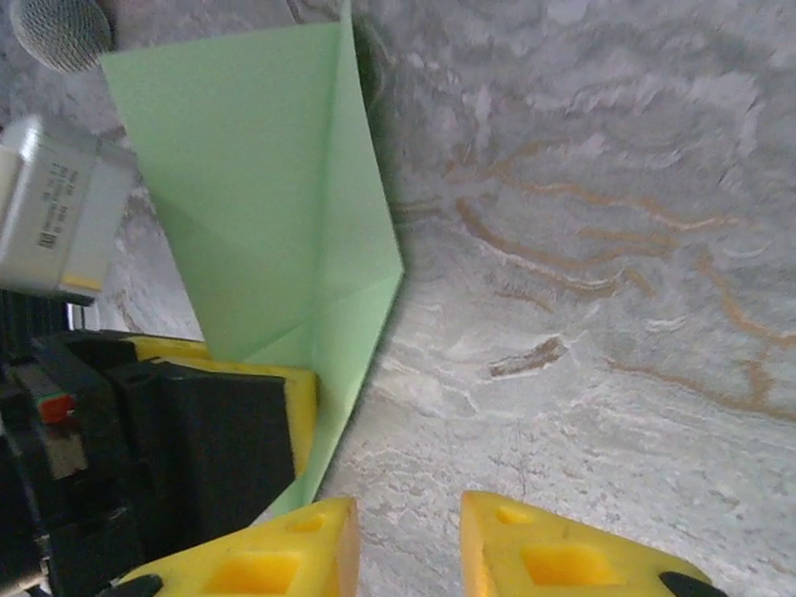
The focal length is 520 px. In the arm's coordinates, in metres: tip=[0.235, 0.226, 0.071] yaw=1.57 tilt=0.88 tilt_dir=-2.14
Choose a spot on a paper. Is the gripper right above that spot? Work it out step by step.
Paper: at (246, 126)
Spot straight below the gripper: (568, 454)
Error right in the picture ~ -0.086 m
Error up in the picture ~ 0.098 m
Picture right, in the arm's axes = (cos(yaw), sin(yaw)) = (cos(1.57), sin(1.57)) = (0.001, 1.000)
Picture up, in the arm's axes = (-sin(yaw), cos(yaw)) = (-1.000, 0.001)
Move = error right * picture right + error up * picture up = -0.086 * (0.001, 1.000) + 0.098 * (-1.000, 0.001) = (-0.098, -0.086) m
Goal = tip + move = (0.235, 0.226) + (-0.098, -0.086) = (0.137, 0.140) m
Length of the move = sqrt((-0.098)**2 + (-0.086)**2) = 0.130 m
Lined up (within 0.02 m)? 0.130 >= 0.02, so no
